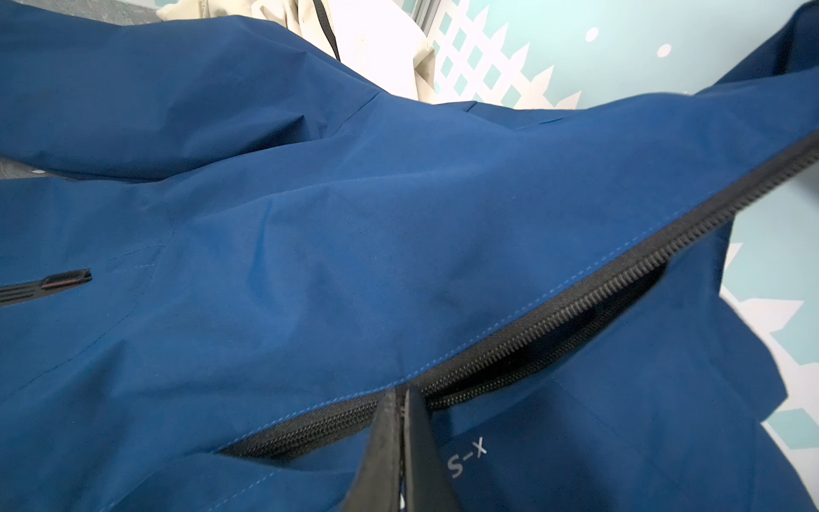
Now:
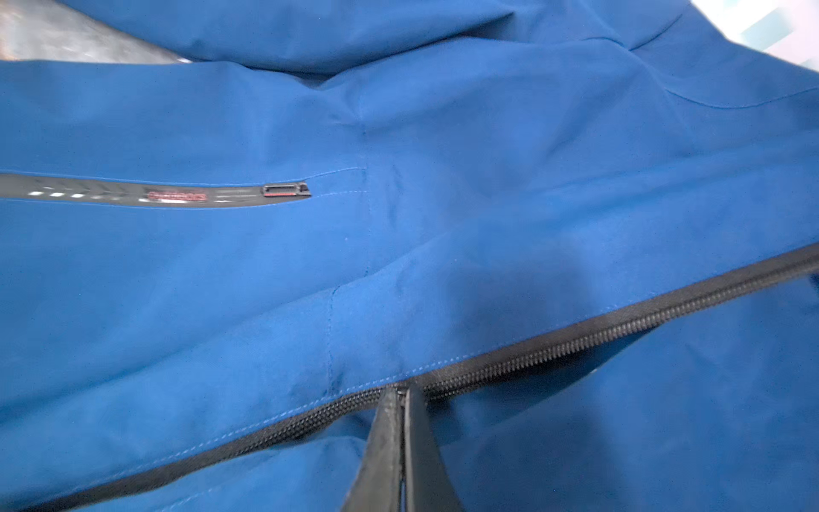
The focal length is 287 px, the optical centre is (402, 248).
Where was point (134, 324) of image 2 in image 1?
out of view
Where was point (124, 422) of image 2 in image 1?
out of view
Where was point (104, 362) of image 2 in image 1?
out of view
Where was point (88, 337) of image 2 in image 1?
out of view
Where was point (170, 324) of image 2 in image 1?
out of view
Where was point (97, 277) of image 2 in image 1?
out of view
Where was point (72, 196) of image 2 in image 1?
out of view
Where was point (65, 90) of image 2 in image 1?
out of view
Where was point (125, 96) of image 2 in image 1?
out of view
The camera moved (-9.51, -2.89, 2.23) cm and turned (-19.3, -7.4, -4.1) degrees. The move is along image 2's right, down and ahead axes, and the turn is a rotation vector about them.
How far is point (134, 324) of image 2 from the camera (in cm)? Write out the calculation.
Same point in image 1: out of view, so can't triangulate
Depth ~ 11.5 cm
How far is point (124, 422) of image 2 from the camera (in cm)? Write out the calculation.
Same point in image 1: out of view, so can't triangulate
Depth ~ 9.8 cm
